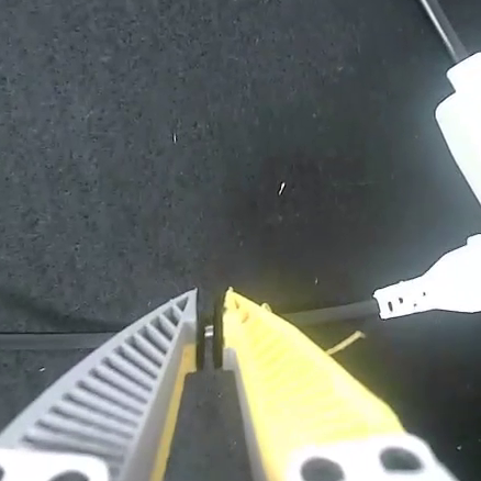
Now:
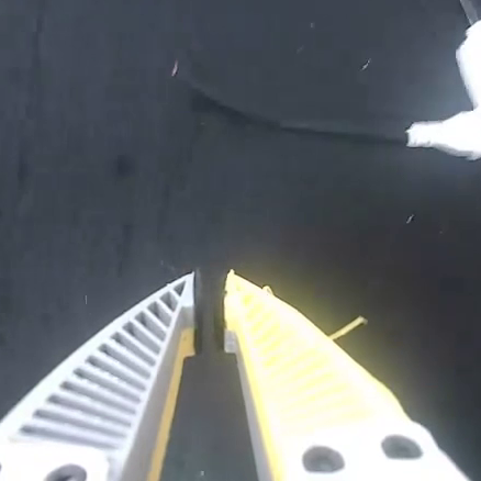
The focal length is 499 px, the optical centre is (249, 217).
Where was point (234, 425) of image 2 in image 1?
out of view
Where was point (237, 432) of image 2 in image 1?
out of view
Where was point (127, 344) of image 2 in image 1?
on the gripper
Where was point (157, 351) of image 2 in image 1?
on the gripper
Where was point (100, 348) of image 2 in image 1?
on the gripper
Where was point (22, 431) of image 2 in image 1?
on the gripper
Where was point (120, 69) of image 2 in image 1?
out of view
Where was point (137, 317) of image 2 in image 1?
on the gripper
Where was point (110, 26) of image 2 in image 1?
out of view
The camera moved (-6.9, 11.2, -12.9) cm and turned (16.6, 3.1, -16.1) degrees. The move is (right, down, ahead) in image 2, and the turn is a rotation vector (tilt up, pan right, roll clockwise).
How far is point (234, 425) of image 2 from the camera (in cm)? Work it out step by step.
Same point in image 1: out of view, so can't triangulate
Estimated depth ≈ 22.5 cm
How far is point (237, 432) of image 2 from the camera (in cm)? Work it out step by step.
Same point in image 1: out of view, so can't triangulate
Estimated depth ≈ 22.5 cm
